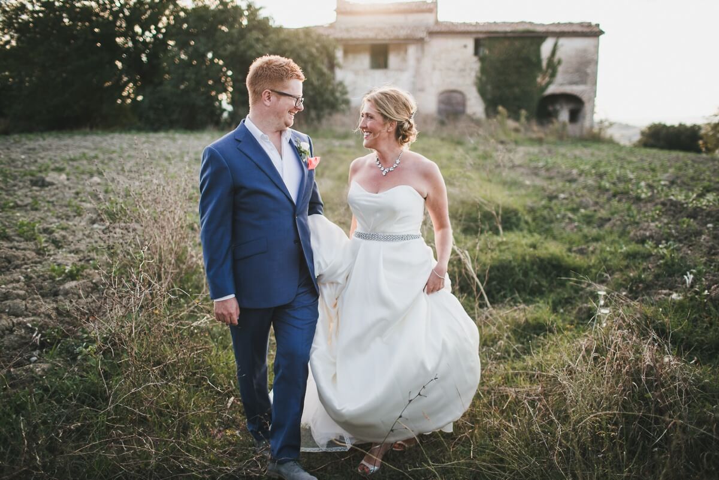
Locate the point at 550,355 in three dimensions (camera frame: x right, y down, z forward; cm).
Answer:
(151, 91, 388)

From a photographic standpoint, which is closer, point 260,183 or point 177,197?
point 260,183

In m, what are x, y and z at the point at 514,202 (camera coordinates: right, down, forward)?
(2.52, -0.61, 8.00)

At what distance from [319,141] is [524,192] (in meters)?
9.61

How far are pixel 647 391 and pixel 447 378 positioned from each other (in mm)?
1217

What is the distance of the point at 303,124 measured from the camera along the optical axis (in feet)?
77.2

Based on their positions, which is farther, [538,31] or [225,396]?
[538,31]

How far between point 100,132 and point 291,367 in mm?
19909

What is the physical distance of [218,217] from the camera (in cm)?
275

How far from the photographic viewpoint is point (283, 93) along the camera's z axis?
291 centimetres

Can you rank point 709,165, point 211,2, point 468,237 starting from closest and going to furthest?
point 468,237 < point 709,165 < point 211,2

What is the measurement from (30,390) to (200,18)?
21.8 m

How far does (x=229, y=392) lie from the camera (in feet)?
12.5

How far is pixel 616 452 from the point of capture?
2.79m

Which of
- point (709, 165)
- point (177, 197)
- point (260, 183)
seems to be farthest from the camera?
point (709, 165)

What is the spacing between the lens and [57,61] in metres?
23.3

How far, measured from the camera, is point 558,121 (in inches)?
1075

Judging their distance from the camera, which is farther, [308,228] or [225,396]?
[225,396]

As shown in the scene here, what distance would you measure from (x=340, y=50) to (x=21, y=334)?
27.2 m

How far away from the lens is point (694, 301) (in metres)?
4.20

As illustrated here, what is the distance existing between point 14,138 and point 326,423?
15.5m

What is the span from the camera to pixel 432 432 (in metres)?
3.38

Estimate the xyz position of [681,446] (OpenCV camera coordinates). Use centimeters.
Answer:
(168, 108, 256)
